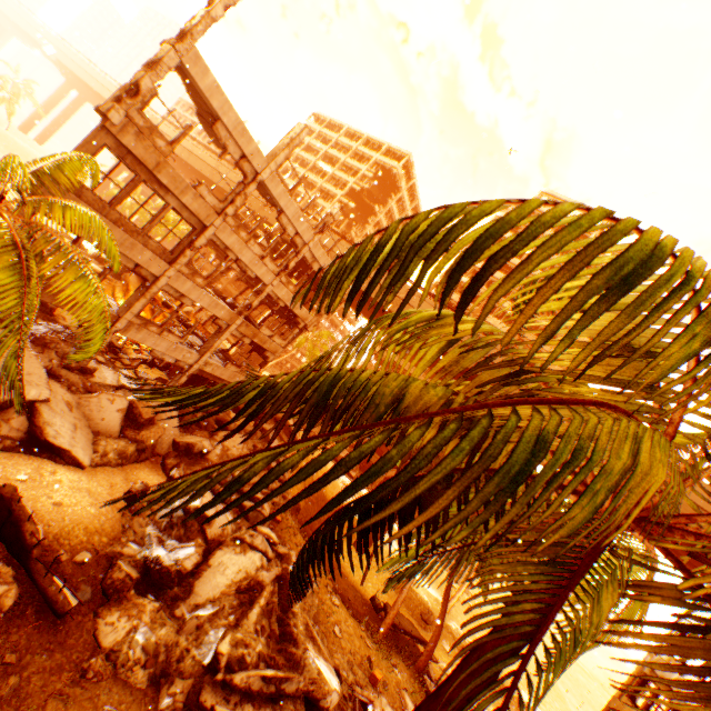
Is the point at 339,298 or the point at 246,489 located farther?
the point at 246,489

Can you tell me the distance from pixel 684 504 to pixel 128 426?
31.7 metres

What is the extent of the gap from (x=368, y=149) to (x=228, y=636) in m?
67.7

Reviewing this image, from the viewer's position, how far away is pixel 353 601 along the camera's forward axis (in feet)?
73.3

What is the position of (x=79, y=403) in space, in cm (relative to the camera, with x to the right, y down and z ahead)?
(-1080, 189, 1391)

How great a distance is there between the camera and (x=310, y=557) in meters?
3.59

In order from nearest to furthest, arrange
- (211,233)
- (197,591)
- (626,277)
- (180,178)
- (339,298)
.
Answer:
1. (626,277)
2. (339,298)
3. (197,591)
4. (180,178)
5. (211,233)

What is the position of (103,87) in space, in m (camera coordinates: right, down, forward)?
(-42.36, -45.16, 59.84)

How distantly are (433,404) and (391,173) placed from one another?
62877mm

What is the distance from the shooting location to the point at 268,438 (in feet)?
78.8

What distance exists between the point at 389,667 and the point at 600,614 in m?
19.1

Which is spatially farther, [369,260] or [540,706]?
[540,706]

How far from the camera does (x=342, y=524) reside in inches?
132

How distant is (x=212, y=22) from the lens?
11.4 metres

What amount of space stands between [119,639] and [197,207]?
14.4m

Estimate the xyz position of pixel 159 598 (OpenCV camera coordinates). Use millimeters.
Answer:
(-5908, 7314, 10711)

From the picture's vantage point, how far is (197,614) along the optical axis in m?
10.2

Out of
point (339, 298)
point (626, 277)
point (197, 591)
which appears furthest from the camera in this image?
point (197, 591)

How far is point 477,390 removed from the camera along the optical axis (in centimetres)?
421

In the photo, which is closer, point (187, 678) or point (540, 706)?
point (187, 678)

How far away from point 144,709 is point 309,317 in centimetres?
1938

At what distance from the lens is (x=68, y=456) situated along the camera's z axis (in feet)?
39.9

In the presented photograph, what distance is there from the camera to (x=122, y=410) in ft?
49.9
